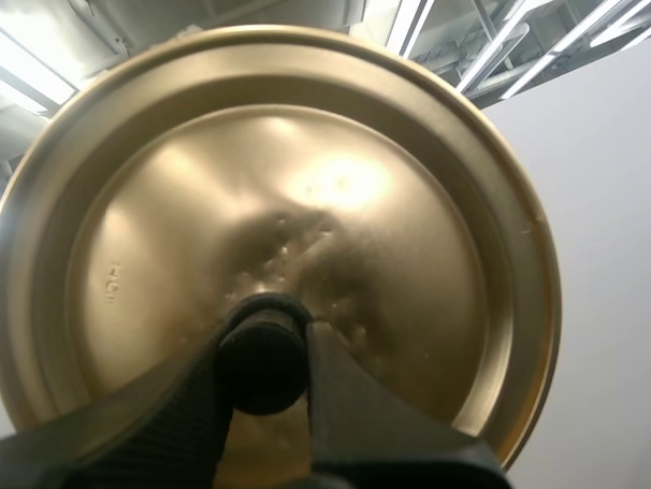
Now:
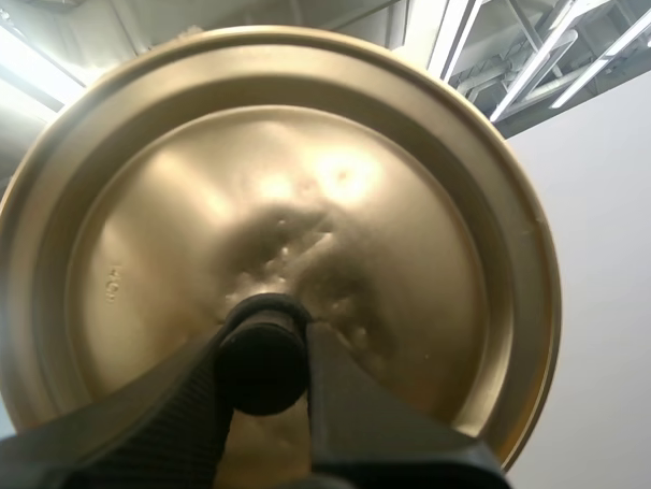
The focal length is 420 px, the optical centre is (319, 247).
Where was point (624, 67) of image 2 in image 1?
[567, 64]
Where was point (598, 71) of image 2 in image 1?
[545, 66]
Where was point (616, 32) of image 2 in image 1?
[562, 30]
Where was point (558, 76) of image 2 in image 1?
[508, 68]
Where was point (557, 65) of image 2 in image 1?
[508, 56]
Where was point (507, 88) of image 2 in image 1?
[461, 76]
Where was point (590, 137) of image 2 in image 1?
[541, 123]
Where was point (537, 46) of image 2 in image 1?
[491, 36]
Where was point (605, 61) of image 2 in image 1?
[552, 57]
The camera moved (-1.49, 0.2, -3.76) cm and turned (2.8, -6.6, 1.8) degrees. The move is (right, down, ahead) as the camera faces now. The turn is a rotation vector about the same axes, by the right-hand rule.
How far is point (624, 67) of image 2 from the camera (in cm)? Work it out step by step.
Same point in image 1: (567, 64)
Lens distortion: small
Without the rotation = (567, 64) rotated by (-2.8, 6.6, -1.8) degrees = (625, 66)
Shift in x = 625 - 624 = 1 px, too small to triangulate
Estimated depth: about 484.4 cm
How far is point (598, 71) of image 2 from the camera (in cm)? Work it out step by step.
Same point in image 1: (545, 66)
Lens distortion: small
Without the rotation = (545, 66) rotated by (-2.8, 6.6, -1.8) degrees = (600, 70)
Shift in x = 600 - 598 = 2 px, too small to triangulate
Estimated depth: about 479.1 cm
